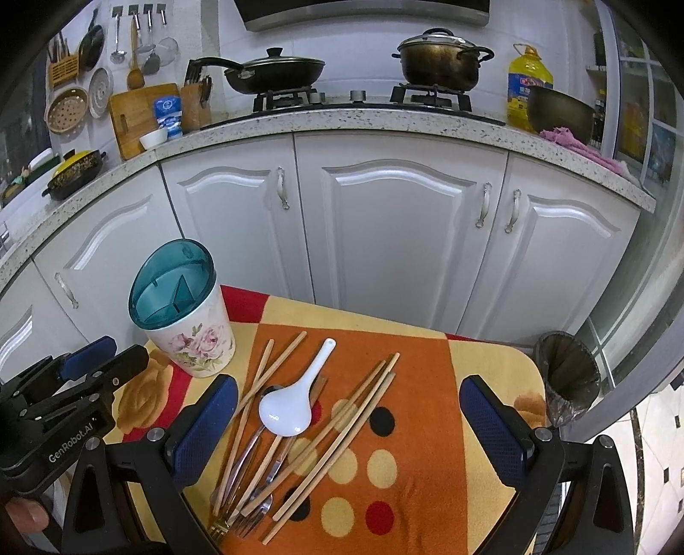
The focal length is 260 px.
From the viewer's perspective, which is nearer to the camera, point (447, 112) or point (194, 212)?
point (447, 112)

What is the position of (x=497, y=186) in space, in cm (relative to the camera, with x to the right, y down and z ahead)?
(31.4, -24.0, 43.5)

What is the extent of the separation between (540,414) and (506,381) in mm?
66

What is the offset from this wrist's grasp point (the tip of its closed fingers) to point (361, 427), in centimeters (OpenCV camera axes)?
(1.6, 9.4, 12.5)

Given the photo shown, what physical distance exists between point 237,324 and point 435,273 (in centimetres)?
48.0

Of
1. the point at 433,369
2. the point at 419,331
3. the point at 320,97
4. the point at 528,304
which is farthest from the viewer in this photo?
the point at 528,304

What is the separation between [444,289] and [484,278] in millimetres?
113

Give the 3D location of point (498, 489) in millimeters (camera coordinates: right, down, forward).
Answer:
(158, 192, 185)

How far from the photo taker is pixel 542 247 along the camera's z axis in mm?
490

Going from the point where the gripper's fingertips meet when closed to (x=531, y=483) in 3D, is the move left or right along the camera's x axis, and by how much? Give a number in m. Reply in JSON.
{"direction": "right", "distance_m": 0.049}

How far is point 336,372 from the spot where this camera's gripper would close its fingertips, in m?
0.185

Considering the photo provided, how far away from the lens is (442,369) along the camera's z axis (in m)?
0.301

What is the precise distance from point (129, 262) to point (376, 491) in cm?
77.2

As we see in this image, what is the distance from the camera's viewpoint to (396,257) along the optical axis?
631 millimetres

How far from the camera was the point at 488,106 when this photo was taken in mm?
655

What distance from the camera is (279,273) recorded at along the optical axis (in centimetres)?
76.2

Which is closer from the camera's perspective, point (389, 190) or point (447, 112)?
point (447, 112)

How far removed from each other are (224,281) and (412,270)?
2.073 feet

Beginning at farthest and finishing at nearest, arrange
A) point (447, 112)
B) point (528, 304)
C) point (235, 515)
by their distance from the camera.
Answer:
point (528, 304)
point (447, 112)
point (235, 515)

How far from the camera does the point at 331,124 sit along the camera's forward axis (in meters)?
0.416

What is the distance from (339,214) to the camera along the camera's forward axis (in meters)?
0.583

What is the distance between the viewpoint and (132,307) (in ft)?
0.769

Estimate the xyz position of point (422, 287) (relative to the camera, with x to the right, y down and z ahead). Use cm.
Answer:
(20.4, -4.2, 67.4)

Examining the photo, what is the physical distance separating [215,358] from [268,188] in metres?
0.441

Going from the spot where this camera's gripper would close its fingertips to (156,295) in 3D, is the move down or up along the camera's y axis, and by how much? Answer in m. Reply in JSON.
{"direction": "up", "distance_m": 0.046}

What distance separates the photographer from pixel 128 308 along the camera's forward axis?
0.754 feet

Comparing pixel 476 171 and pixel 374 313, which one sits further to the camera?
pixel 374 313
